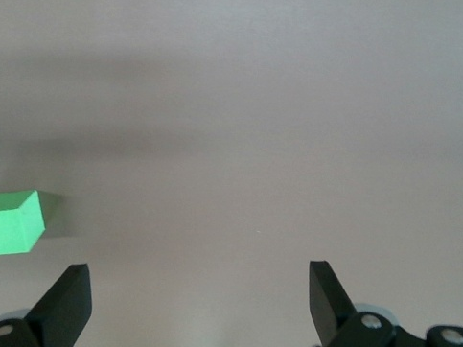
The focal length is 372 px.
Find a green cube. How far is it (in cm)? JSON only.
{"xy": [7, 223], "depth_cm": 45.7}
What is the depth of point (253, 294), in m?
0.595
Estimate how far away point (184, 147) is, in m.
0.517
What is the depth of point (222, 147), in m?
0.523
